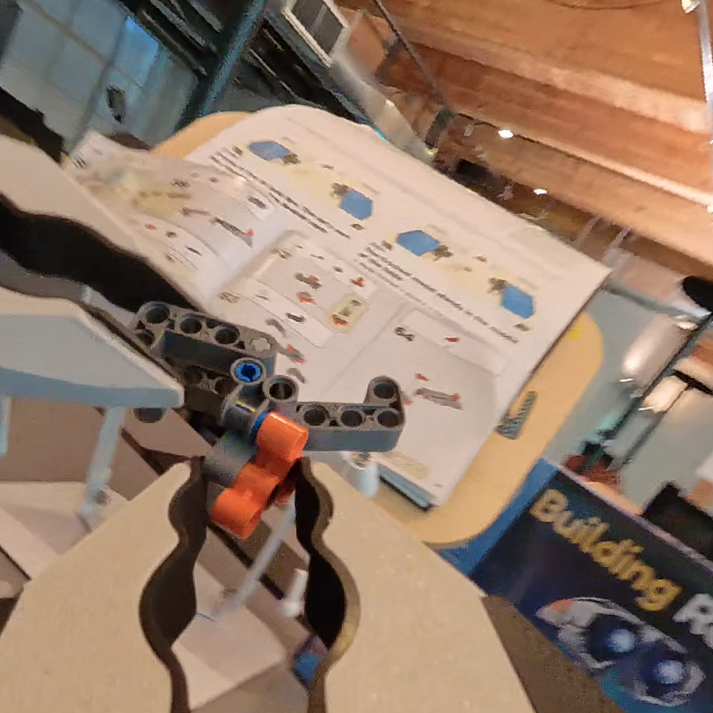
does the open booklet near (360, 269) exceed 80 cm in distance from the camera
no

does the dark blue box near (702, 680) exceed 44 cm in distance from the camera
no

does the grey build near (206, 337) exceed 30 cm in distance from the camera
no

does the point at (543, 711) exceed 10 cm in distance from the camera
no

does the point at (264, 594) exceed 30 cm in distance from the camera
yes

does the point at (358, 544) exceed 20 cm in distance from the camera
no

